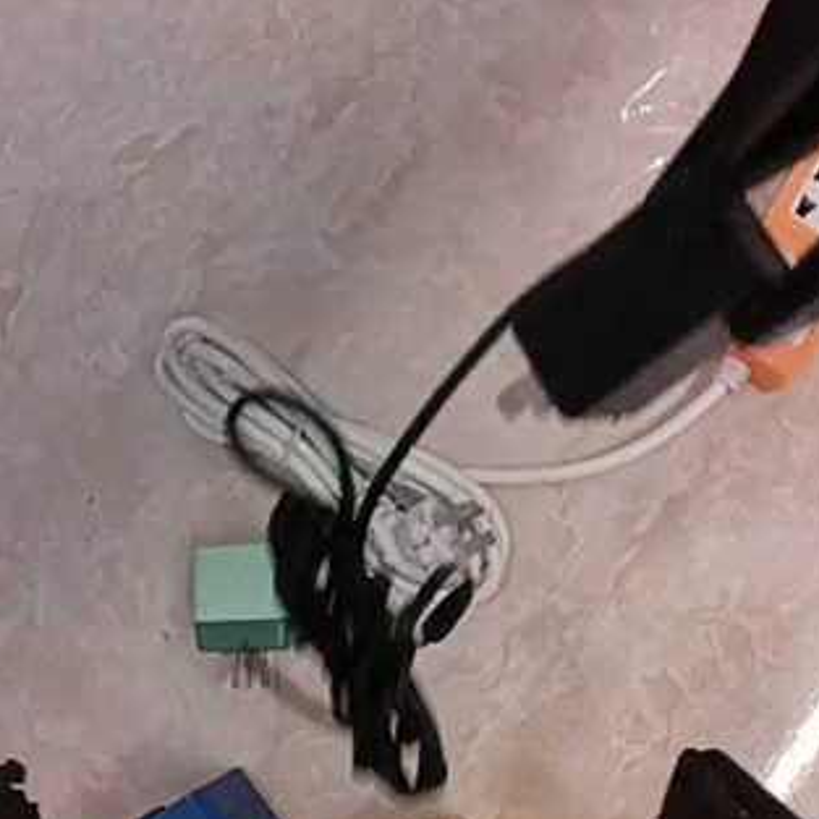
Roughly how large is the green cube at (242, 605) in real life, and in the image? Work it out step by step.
True size ≈ 4.3 cm
Opposite edges: (239, 548), (246, 650)
Size in the image = sqrt((246 - 239)^2 + (650 - 548)^2) = 102 px
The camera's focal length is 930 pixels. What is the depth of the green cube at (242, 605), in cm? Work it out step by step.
Distance = focal length * true size / size in the image = 930 * 4.3 / 102 = 39.2 cm
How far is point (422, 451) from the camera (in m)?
0.396
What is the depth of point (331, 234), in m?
0.432
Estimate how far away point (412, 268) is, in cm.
42.0
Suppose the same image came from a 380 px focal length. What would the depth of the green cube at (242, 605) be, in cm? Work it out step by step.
Distance = focal length * true size / size in the image = 380 * 4.3 / 102 = 16.0 cm
